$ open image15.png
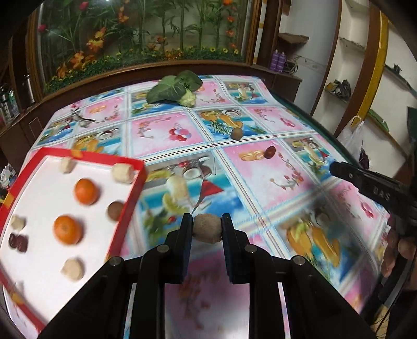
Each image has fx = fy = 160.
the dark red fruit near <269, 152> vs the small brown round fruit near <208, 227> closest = The small brown round fruit
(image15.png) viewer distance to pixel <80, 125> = 28.1 centimetres
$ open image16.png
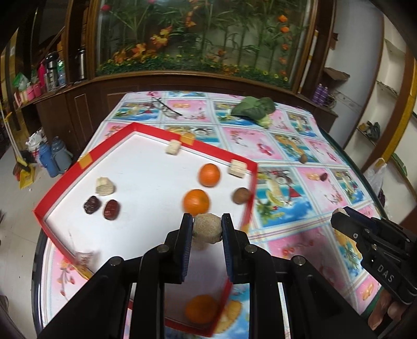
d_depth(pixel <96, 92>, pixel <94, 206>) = 73.1 centimetres
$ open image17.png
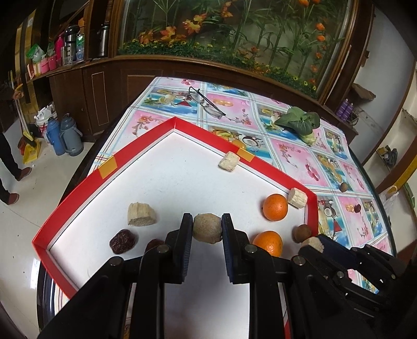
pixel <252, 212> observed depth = 18.2 centimetres
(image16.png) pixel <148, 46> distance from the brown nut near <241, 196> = 117.8 centimetres
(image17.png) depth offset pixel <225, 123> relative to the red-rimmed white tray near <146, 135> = 12.4 centimetres
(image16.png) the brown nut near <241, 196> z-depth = 21.0 centimetres
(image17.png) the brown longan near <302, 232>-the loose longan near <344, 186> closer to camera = The brown longan
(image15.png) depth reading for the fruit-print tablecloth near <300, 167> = 24.5 centimetres
